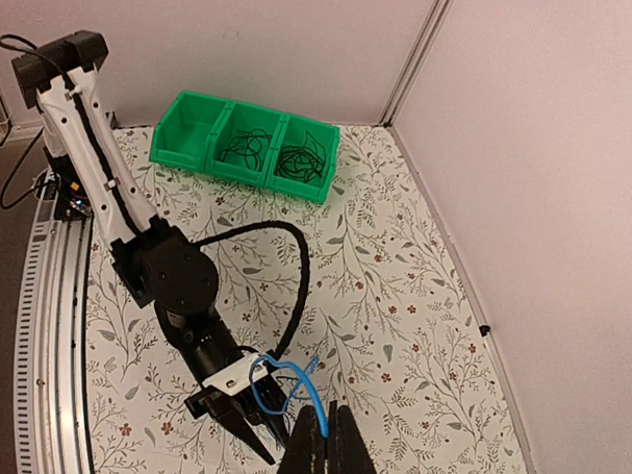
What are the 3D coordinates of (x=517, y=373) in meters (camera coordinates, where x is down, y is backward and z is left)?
(0.264, -0.574, -0.389)

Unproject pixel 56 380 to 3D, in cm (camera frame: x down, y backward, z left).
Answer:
(21.7, -40.8, 39.3)

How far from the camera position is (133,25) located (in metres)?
0.575

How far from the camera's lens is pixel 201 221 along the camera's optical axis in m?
0.626

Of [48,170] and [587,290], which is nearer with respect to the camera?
[587,290]

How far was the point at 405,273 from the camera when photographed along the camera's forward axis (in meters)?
0.668

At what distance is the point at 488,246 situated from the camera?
65.4 centimetres

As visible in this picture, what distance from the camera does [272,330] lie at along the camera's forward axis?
0.548 m

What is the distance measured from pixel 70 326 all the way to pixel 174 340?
28.9 cm

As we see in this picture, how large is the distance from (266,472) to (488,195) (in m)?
0.625

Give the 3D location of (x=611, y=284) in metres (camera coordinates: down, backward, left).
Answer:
(0.071, -0.396, -0.437)

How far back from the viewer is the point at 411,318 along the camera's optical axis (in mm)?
618

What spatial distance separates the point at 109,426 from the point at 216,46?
2.437 feet

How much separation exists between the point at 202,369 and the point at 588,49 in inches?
26.48

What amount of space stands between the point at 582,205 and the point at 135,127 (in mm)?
895

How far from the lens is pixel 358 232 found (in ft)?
2.282

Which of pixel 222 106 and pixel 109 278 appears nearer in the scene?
pixel 109 278

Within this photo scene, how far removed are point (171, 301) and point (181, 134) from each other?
573 mm

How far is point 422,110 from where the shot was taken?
81.9 centimetres

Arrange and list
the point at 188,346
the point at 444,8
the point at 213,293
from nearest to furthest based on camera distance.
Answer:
1. the point at 213,293
2. the point at 188,346
3. the point at 444,8

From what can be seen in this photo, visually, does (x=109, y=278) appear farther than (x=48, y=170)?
No

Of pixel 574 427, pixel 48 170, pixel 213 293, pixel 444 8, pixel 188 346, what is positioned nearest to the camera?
pixel 213 293

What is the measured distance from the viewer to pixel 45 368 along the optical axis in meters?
0.411
